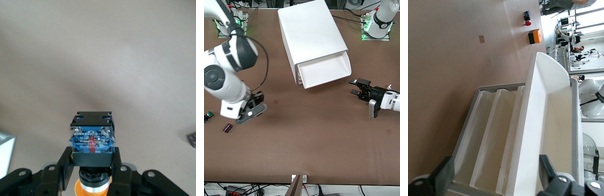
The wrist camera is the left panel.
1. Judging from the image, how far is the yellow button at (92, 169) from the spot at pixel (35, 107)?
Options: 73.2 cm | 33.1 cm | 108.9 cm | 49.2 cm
33.1 cm
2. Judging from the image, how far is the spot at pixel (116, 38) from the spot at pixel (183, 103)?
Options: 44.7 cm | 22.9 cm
22.9 cm
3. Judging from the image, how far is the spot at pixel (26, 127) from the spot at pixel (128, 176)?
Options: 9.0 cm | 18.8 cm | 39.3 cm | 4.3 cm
39.3 cm
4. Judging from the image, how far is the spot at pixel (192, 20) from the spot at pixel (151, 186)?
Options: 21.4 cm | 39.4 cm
39.4 cm
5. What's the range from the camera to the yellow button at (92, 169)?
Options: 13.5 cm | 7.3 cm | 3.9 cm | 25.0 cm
13.5 cm
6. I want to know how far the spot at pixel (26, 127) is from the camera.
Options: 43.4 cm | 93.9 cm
43.4 cm
